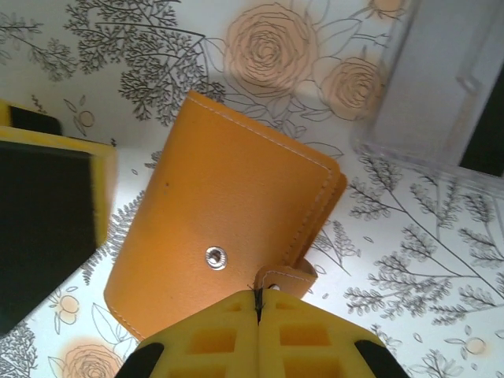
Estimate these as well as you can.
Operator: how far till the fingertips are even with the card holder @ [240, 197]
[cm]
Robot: 3.0
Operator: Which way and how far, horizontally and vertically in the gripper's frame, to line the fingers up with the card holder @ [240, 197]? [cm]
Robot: left by 0.6, up by 2.2
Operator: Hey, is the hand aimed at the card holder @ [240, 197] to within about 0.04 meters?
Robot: Yes.
